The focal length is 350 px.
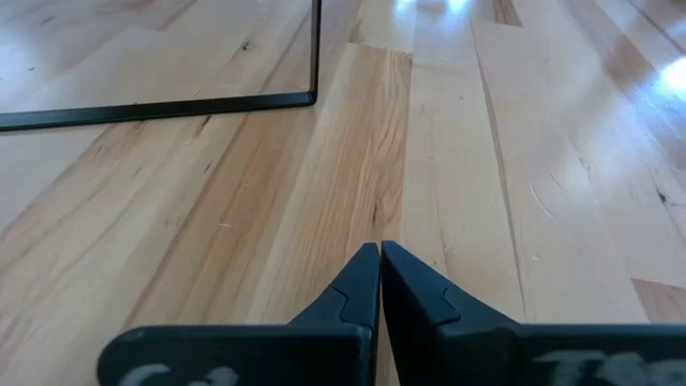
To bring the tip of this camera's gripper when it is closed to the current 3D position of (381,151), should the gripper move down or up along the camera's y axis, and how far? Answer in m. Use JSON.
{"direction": "up", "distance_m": 0.040}

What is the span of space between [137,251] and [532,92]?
0.222 m

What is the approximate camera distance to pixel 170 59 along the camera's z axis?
194mm

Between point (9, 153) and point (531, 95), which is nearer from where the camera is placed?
point (9, 153)

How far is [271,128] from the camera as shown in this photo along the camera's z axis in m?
0.164

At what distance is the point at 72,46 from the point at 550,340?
0.255 m

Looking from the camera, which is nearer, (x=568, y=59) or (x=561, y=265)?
(x=561, y=265)

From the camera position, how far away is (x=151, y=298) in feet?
0.346

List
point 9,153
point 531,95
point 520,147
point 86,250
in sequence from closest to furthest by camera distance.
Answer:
1. point 86,250
2. point 9,153
3. point 520,147
4. point 531,95

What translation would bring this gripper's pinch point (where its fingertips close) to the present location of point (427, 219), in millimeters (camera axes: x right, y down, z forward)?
(22, -10, 27)

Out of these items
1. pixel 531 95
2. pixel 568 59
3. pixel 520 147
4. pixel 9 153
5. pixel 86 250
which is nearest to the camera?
pixel 86 250

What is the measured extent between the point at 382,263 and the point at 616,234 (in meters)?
0.114

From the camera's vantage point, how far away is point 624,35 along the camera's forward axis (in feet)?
0.954

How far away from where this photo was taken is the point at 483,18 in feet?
0.927

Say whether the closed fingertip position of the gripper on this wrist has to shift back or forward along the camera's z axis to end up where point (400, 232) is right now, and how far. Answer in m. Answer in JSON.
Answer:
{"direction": "forward", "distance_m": 0.022}

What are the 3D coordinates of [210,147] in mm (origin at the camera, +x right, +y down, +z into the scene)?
(-59, -22, 151)

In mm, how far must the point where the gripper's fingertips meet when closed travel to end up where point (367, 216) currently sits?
28

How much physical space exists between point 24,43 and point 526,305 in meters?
0.276

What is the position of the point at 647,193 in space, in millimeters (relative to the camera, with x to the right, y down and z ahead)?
(141, -1, 161)

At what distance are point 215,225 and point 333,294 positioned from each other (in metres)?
0.071

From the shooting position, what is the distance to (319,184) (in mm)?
144

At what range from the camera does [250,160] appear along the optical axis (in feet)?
0.489

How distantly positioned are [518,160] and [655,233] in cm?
6.2

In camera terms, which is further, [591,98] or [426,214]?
[591,98]

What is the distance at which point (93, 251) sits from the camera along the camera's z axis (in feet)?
0.373

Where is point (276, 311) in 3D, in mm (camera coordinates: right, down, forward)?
(-22, 35, 107)

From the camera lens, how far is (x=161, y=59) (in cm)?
19.3
